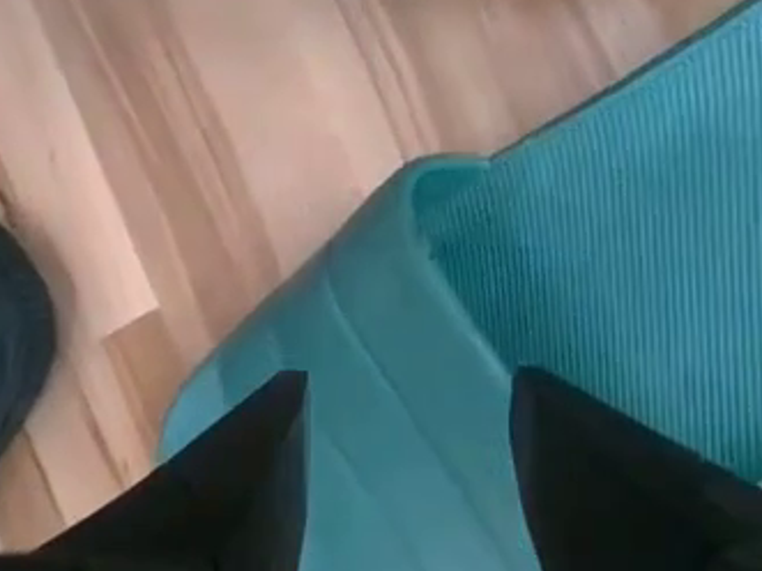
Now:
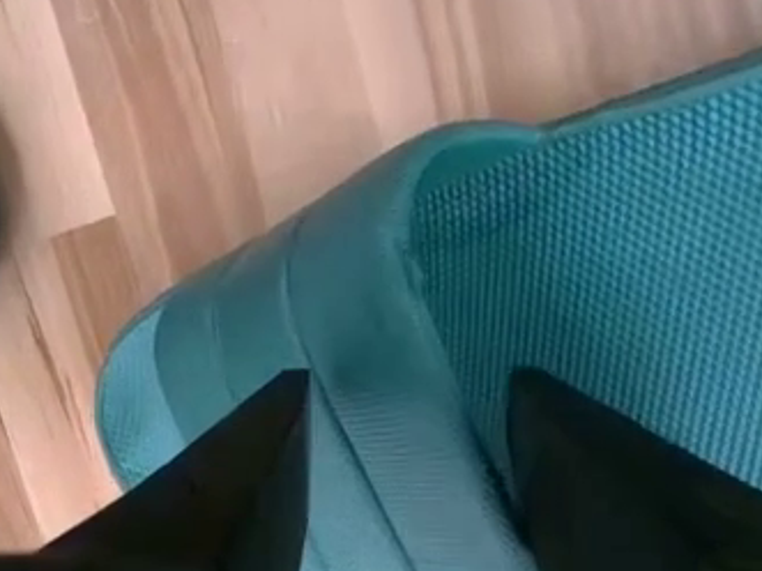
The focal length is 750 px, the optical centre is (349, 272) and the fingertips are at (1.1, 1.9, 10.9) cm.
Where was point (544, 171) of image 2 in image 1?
[491, 192]
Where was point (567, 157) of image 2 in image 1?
[513, 175]
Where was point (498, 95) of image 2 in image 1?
[451, 152]
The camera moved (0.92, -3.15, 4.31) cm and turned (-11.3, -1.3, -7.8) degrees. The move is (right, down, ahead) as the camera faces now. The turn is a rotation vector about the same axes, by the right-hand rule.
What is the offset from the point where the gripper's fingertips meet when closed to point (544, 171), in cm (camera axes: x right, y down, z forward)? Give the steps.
Match in image 1: (491, 192)
Lens distortion: small
With the camera's turn undone = (491, 192) rotated by (11.3, 1.3, 7.8) degrees = (535, 59)
Shift in y = 59 − 171 = -112 px
Pixels from centre = 59 − 272 = -213 px
Depth = (focal length × move down − pixels from centre × move ahead) / shift = (750 × (-3.15) − (-213) × 4.31) / (-112) = (-2362.5 − (-918.03)) / (-112) = -1444.47 / (-112) = 12.9 cm
Right of the camera = (x − centre x) × depth / focal length = (544 − 349) × 12.9 / 750 = 3.4 cm
Down from the camera = (y − centre y) × depth / focal length = (171 − 272) × 12.9 / 750 = -1.7 cm
Offset = (right, down, depth) − fingertips = (3.4, -1.7, 12.9) − (1.1, 1.9, 10.9) = (2.3, -3.6, 2.0) cm
If I closed now, would that point be between the fingertips? no
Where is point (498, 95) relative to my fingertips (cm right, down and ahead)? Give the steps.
Match in image 1: (451, 152)
Lens distortion: small
With the camera's turn undone = (451, 152) rotated by (11.3, 1.3, 7.8) degrees = (501, 10)
Shift in y = 10 − 95 = -85 px
Pixels from centre = 10 − 272 = -262 px
Depth = (focal length × move down − pixels from centre × move ahead) / shift = (750 × (-3.15) − (-262) × 4.31) / (-85) = (-2362.5 − (-1129.22)) / (-85) = -1233.28 / (-85) = 14.5 cm
Right of the camera = (x − centre x) × depth / focal length = (498 − 349) × 14.5 / 750 = 2.9 cm
Down from the camera = (y − centre y) × depth / focal length = (95 − 272) × 14.5 / 750 = -3.4 cm
Offset = (right, down, depth) − fingertips = (2.9, -3.4, 14.5) − (1.1, 1.9, 10.9) = (1.8, -5.3, 3.6) cm
If I closed now, would that point be between the fingertips? no
